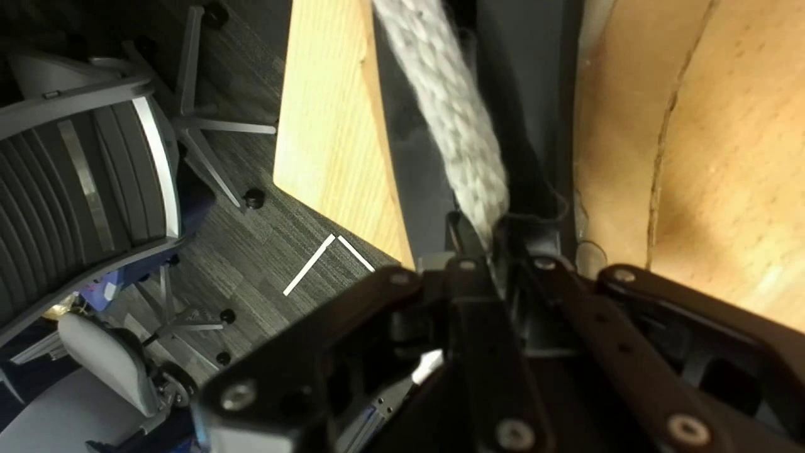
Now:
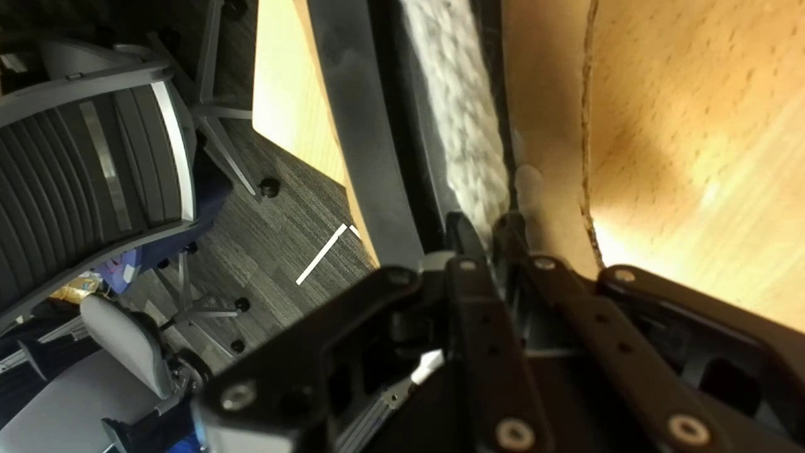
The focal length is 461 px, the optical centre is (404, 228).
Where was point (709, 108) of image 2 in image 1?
[775, 197]
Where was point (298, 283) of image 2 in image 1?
[285, 294]
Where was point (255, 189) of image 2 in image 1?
[239, 200]
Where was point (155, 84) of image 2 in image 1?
[136, 100]
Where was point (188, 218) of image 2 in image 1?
[173, 234]
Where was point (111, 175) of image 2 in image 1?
[90, 192]
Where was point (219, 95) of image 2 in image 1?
[200, 106]
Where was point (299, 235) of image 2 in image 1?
[285, 246]
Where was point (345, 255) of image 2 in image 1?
[333, 266]
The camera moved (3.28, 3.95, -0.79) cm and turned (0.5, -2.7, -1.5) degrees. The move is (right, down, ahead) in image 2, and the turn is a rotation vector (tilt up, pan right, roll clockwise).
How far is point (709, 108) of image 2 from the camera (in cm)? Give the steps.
Same point in image 1: (775, 197)
Lens distortion: small
With the camera's turn undone = (775, 197) rotated by (-0.5, 2.7, 1.5) degrees = (813, 210)
Parallax in x = 813 − 709 = 104 px
Pixels from centre = 813 − 404 = 409 px
Depth = (focal length × move right − pixels from centre × move ahead) / parallax = (461 × 3.28 − 409 × (-0.79)) / 104 = (1512.08 − (-323.11)) / 104 = 1835.19 / 104 = 17.6 cm
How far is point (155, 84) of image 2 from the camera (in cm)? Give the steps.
Same point in image 1: (136, 100)
Lens distortion: small
With the camera's turn undone = (136, 100) rotated by (-0.5, 2.7, 1.5) degrees = (168, 101)
Parallax in y = 101 − 84 = 17 px
Pixels from centre = 101 − 228 = -127 px
Depth = (focal length × move down − pixels from centre × move ahead) / parallax = (461 × 3.95 − (-127) × (-0.79)) / 17 = (1820.95 − 100.33) / 17 = 1720.62 / 17 = 101.2 cm
